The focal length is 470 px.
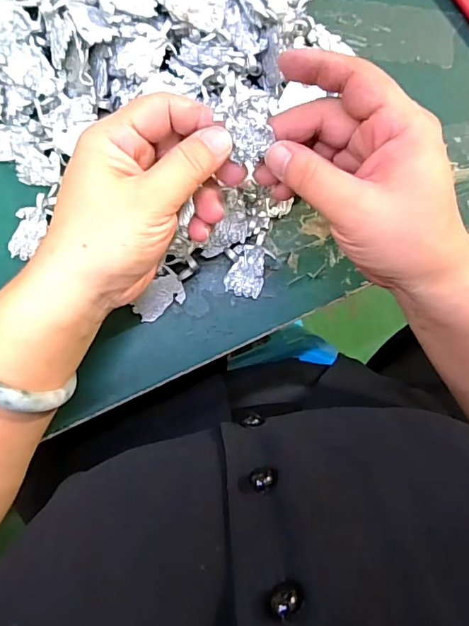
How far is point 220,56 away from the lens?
11.04 inches

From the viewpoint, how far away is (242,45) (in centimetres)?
27.9

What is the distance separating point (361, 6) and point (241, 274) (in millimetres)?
213

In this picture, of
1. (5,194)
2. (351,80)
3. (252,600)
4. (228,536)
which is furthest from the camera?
(5,194)

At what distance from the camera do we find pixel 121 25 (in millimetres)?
273

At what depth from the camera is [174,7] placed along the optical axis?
0.267 meters

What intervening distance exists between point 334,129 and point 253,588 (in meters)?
0.194

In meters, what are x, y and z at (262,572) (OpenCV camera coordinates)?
(0.009, 0.085, 0.161)

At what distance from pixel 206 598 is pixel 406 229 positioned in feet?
0.526

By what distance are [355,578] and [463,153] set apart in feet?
0.909

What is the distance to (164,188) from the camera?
20.7 centimetres

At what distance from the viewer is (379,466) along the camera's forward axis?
19.6cm

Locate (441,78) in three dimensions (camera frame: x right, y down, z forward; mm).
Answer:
(145, -166, 316)

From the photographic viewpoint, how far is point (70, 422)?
290 millimetres

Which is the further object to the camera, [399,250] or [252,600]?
[399,250]

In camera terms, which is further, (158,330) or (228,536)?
(158,330)

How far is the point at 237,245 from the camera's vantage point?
0.298 m

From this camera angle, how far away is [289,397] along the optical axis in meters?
0.348

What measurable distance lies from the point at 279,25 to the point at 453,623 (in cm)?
29.9

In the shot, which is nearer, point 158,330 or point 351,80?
point 351,80

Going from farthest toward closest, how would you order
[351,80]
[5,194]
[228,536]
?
[5,194] > [351,80] > [228,536]

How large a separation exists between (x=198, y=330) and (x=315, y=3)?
241mm

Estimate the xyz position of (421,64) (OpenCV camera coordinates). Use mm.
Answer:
(132, -176, 316)
